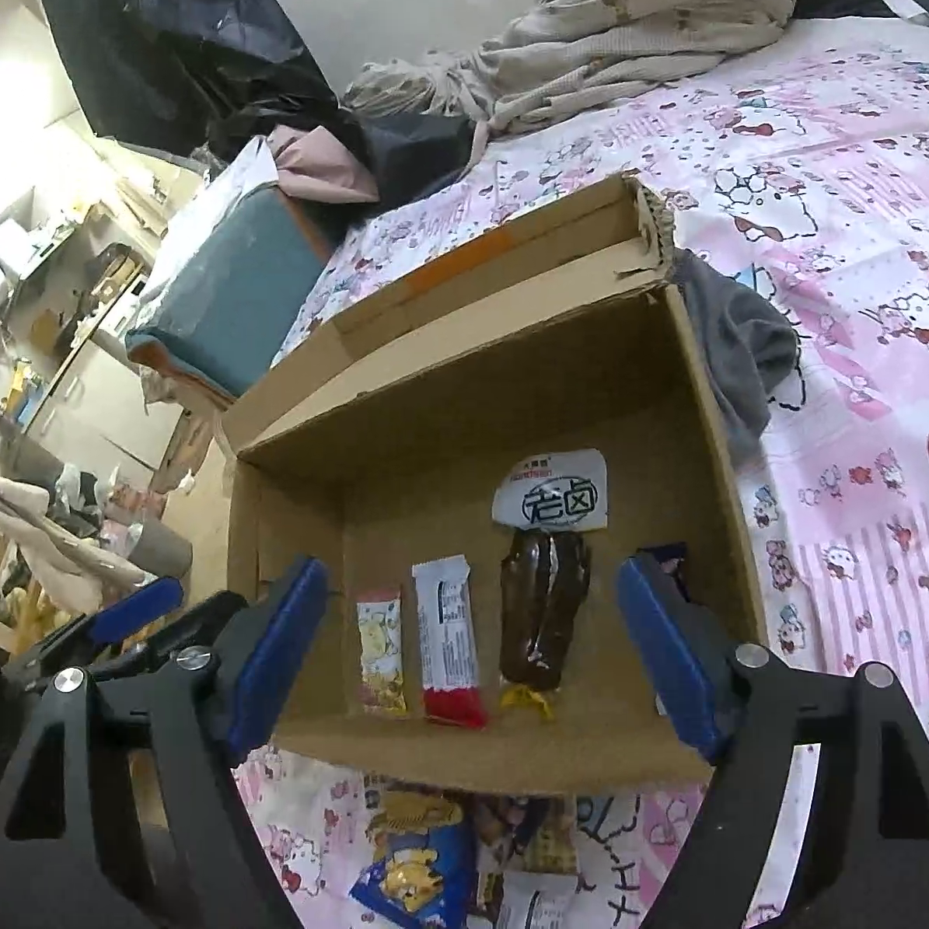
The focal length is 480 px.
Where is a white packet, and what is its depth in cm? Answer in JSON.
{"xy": [558, 492], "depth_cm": 26.8}
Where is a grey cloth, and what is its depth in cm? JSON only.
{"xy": [748, 340], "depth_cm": 25.2}
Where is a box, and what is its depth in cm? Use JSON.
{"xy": [372, 460], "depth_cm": 31.0}
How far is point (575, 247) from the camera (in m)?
0.336
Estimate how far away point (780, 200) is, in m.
0.319
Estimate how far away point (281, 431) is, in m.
0.271
